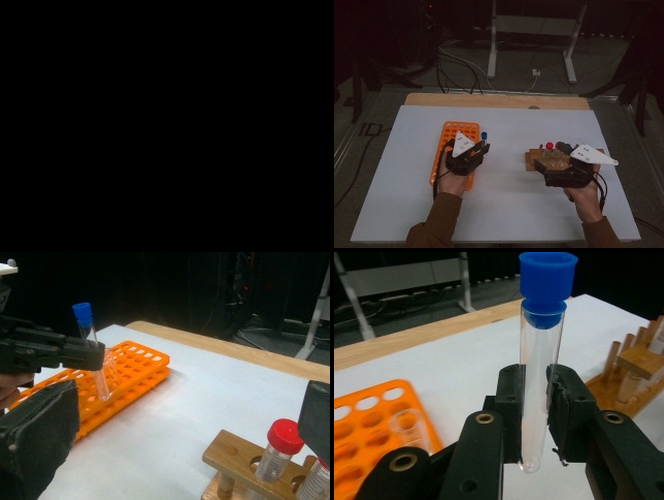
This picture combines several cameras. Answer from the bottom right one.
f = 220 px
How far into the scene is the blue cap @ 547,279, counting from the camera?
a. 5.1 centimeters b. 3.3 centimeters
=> a. 5.1 centimeters
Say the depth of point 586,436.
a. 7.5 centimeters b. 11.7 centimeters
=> a. 7.5 centimeters
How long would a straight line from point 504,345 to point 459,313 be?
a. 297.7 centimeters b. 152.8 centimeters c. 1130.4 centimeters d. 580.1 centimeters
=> b. 152.8 centimeters
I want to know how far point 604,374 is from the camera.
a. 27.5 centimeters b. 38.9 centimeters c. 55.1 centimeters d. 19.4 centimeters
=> a. 27.5 centimeters
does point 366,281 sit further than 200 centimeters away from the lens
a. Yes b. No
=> b. No
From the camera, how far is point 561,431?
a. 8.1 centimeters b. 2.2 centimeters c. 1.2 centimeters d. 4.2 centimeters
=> a. 8.1 centimeters
